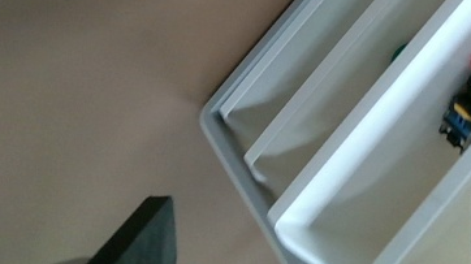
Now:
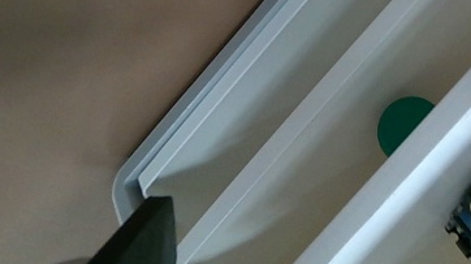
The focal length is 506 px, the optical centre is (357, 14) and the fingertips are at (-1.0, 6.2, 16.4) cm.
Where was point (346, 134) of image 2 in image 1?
[368, 71]
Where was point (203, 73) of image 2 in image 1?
[264, 37]
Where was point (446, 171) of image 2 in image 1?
[429, 84]
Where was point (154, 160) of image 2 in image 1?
[230, 97]
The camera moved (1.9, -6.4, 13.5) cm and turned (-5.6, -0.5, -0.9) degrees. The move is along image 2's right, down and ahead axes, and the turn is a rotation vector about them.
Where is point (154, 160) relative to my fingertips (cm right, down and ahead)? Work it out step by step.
Match in image 1: (230, 97)
Lens distortion: small
Without the rotation = (230, 97) rotated by (5.6, 0.5, 0.9) degrees = (235, 45)
Disparity in y = 45 - 160 = -115 px
Pixels from centre = 45 - 14 = 31 px
Depth = (focal length * move down - pixels from centre * move ahead) / disparity = (506 * (-6.4) - 31 * 13.5) / (-115) = (-3238.4 - 418.5) / (-115) = -3656.9 / (-115) = 31.8 cm
Right of the camera = (x - centre x) * depth / focal length = (154 - 357) * 31.8 / 506 = -12.8 cm
Down from the camera = (y - centre y) * depth / focal length = (160 - 14) * 31.8 / 506 = 9.2 cm
From the fingertips = (right, down, depth) - fingertips = (-12.8, 9.2, 31.8) - (-1.0, 6.2, 16.4) = (-11.8, 3.0, 15.4) cm
Would closing now pinch that exact spot? no
